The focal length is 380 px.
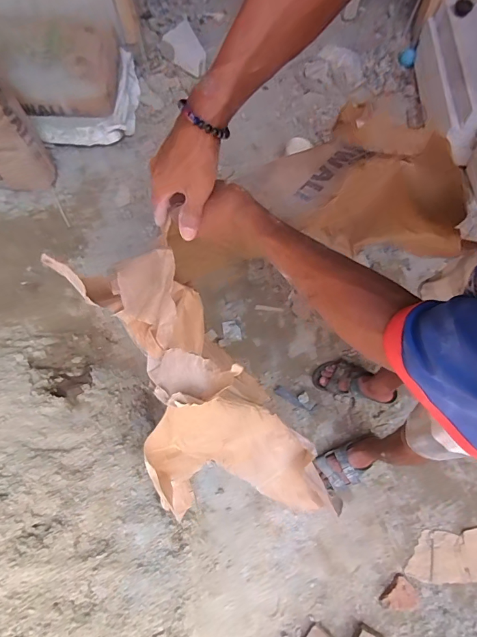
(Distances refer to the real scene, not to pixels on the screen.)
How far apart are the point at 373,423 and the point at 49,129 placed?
1.659 m

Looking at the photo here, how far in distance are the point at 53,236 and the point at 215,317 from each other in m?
0.680

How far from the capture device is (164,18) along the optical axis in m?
2.062

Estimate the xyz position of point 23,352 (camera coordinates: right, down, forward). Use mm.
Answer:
(-664, 116, 1181)

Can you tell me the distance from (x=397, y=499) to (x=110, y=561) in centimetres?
84.7

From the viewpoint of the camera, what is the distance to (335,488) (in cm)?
108.5

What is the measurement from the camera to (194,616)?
3.138ft

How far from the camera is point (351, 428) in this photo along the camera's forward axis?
3.879ft

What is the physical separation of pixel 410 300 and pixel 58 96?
1.648 meters

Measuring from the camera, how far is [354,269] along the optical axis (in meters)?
0.384

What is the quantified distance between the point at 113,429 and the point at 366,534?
2.717 ft

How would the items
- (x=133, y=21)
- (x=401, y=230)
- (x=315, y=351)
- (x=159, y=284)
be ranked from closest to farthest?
1. (x=159, y=284)
2. (x=401, y=230)
3. (x=315, y=351)
4. (x=133, y=21)

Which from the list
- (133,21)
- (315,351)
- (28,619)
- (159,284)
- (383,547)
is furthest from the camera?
(133,21)

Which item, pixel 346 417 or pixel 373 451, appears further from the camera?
pixel 346 417

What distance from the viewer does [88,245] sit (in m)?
1.445

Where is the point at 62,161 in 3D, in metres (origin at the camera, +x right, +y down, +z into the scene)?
(-0.710, -0.617, 1.649)

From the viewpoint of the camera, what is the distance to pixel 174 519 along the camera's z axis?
1.031 meters

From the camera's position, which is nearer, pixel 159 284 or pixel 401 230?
pixel 159 284

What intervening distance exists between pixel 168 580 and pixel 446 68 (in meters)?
2.088

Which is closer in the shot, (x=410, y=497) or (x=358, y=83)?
(x=410, y=497)

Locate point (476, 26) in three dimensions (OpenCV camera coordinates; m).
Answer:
(0.939, -1.121, 1.613)

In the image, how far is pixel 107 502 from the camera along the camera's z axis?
989 mm

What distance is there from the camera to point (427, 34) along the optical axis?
1.778 m
